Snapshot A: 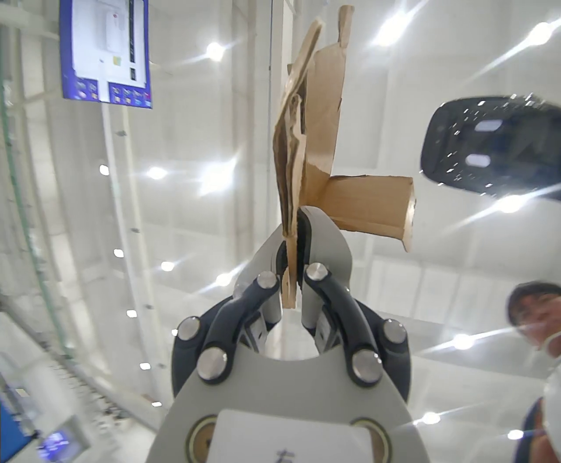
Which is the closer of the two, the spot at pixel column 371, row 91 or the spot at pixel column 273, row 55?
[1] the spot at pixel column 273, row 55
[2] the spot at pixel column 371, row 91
[2] the spot at pixel column 371, row 91
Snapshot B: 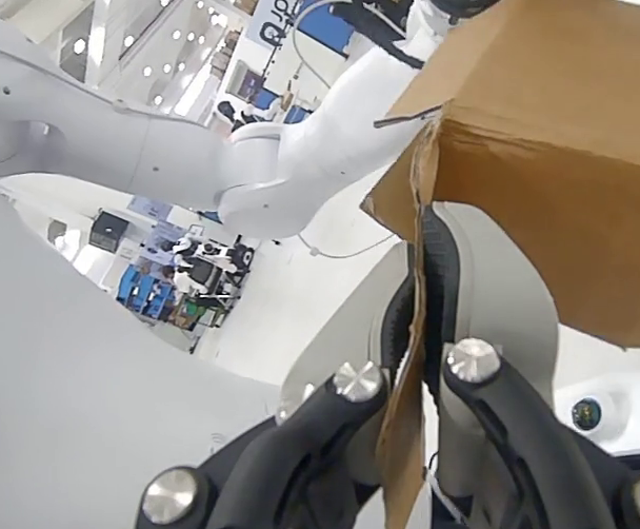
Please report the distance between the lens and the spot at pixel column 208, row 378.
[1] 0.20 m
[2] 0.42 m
[2] 0.42 m
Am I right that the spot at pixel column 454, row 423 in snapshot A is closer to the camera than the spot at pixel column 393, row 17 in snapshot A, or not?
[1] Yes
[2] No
[2] No
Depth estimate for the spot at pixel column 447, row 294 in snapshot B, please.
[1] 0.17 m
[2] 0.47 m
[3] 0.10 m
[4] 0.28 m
[3] 0.10 m
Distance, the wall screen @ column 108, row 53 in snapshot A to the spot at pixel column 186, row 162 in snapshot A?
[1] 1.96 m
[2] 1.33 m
[1] 1.96 m
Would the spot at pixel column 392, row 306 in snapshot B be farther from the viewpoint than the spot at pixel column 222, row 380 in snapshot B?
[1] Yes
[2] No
[2] No
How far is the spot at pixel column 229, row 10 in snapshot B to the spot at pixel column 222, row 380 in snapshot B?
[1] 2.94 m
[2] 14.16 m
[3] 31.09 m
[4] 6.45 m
[4] 6.45 m
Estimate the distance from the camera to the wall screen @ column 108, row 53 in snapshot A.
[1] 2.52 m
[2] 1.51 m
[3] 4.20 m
[1] 2.52 m
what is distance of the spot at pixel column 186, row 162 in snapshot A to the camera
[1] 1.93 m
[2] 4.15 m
[2] 4.15 m
